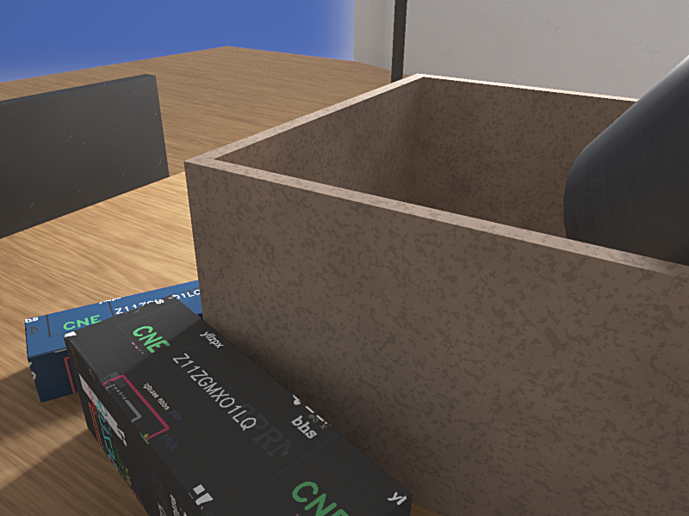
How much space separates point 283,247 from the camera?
0.289 m

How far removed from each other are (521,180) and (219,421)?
0.355m

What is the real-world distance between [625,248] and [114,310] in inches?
13.14

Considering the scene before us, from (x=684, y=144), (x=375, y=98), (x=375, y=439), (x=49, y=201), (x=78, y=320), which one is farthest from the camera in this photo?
(x=49, y=201)

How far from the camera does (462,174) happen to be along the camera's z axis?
536mm

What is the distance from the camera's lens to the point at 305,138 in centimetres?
37.6

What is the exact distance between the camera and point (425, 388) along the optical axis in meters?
0.278

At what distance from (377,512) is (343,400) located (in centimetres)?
9.0

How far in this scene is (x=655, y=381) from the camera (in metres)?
0.218

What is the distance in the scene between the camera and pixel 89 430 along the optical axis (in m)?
0.361

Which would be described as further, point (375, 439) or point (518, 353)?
point (375, 439)

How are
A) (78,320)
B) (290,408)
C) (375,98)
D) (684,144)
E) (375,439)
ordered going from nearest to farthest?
1. (684,144)
2. (290,408)
3. (375,439)
4. (78,320)
5. (375,98)

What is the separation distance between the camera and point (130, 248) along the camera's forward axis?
1.906ft

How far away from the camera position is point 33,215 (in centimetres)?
69.6

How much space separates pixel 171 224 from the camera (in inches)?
24.93

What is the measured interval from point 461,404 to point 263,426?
0.306ft

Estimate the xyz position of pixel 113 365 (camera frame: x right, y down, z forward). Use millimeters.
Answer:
(-123, 57, 305)

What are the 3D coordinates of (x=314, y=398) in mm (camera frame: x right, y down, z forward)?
(-17, 80, 324)

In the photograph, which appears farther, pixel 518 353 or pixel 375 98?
pixel 375 98

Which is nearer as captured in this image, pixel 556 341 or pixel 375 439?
pixel 556 341

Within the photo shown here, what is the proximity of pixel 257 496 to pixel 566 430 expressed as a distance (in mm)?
134

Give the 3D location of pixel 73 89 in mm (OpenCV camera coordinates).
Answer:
(-334, -209, 708)

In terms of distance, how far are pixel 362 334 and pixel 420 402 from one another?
4.4 centimetres
